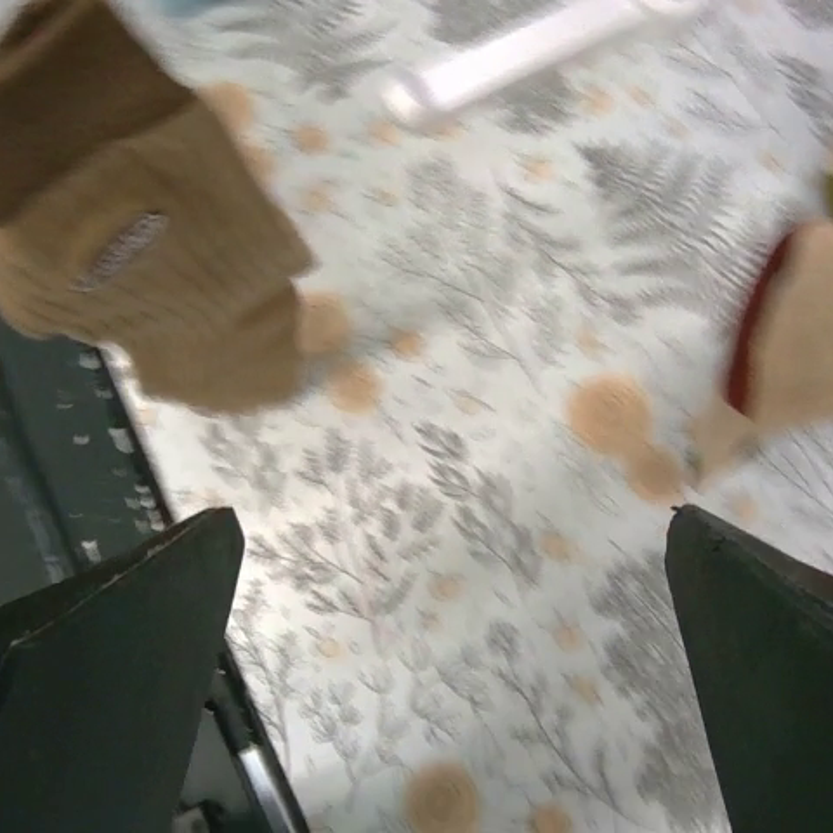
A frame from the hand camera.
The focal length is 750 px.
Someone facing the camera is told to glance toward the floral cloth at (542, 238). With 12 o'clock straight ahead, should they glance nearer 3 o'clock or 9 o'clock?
9 o'clock

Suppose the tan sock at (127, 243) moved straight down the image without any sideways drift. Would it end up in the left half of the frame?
yes

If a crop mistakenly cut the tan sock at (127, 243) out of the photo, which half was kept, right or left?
right

